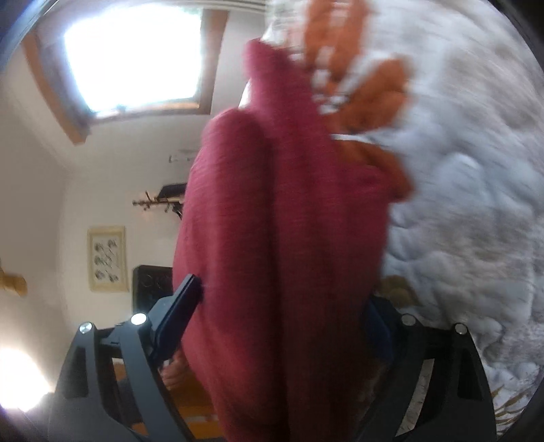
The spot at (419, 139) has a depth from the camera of 0.06 m.
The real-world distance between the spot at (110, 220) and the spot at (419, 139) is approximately 3.15 m.
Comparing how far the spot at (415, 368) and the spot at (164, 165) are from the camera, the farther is the spot at (164, 165).
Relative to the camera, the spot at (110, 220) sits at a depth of 2.25 m.
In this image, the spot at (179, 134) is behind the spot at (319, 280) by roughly 2.25 m.
